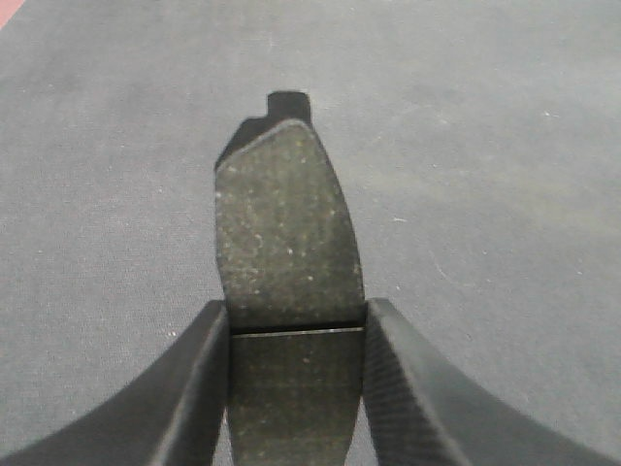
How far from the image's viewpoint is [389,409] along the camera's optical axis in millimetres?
96

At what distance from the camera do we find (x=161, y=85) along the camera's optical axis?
21.70 inches

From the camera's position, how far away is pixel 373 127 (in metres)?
0.51

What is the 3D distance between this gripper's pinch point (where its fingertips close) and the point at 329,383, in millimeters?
15

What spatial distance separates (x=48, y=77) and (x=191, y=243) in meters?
0.32

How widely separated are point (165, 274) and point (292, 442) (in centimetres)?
25.8

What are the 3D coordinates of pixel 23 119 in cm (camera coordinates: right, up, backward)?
(-28.2, 9.4, -49.4)

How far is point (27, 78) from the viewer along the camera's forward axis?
0.55 meters

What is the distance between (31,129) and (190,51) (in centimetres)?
21.9

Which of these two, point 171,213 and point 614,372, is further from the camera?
point 171,213

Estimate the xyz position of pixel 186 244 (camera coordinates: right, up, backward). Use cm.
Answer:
(-9.1, -2.6, -38.5)

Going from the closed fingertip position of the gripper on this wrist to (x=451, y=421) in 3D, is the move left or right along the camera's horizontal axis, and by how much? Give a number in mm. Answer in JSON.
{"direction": "right", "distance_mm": 21}

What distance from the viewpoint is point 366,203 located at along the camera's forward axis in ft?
1.40

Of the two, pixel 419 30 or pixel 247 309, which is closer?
pixel 247 309

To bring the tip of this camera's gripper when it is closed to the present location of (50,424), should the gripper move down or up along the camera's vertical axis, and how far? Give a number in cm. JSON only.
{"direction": "down", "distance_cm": 9.6}

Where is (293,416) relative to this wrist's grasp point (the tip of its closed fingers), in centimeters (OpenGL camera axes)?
(-0.2, -2.3, -0.3)

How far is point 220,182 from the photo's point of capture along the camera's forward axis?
11.7 centimetres

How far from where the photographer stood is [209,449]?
94 millimetres

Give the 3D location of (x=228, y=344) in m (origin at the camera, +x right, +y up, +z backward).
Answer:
(-0.016, -0.030, -0.108)

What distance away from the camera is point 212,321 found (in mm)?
101

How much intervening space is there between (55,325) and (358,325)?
0.28 metres

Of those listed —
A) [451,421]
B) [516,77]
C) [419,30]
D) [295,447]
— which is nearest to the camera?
[451,421]

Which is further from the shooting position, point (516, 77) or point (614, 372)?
point (516, 77)

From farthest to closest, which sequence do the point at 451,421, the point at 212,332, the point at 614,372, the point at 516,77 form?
the point at 516,77
the point at 614,372
the point at 212,332
the point at 451,421

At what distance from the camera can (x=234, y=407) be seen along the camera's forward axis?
4.81 inches

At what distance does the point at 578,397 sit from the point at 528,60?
461 millimetres

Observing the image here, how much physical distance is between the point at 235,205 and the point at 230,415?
0.177ft
